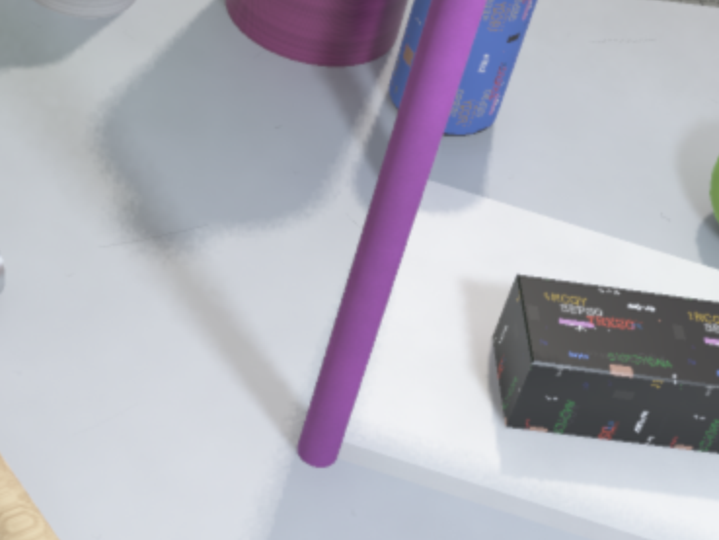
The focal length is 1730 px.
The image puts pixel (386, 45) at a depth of 83.9 centimetres.
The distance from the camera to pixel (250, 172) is 75.4 centimetres.
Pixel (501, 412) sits 66.7 centimetres from the camera.
